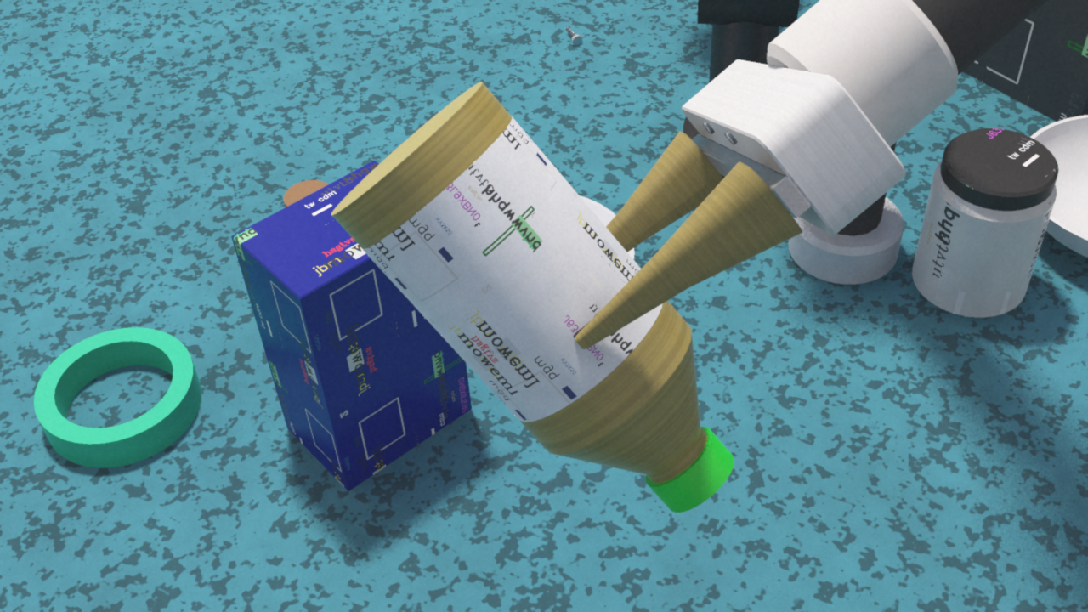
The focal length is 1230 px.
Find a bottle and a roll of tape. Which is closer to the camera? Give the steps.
Bottle: at (530, 296), depth ≈ 39.0 cm
Roll of tape: at (131, 433), depth ≈ 77.1 cm
Depths: 39.0 < 77.1
Closer: bottle
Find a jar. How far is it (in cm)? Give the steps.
Position in the image: (985, 222)
Endpoints: (962, 315), (1008, 130)
Size in the image = √((1008 − 962)² + (315 − 130)²) = 191 px
Real size ≈ 12.6 cm
Depth = focal length × real size / size in the image = 1230 × 12.6 / 191 = 81.1 cm
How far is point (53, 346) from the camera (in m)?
0.863
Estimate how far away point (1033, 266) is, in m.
0.824
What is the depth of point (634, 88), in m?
1.056
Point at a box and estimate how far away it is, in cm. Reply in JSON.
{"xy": [345, 340], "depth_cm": 68.6}
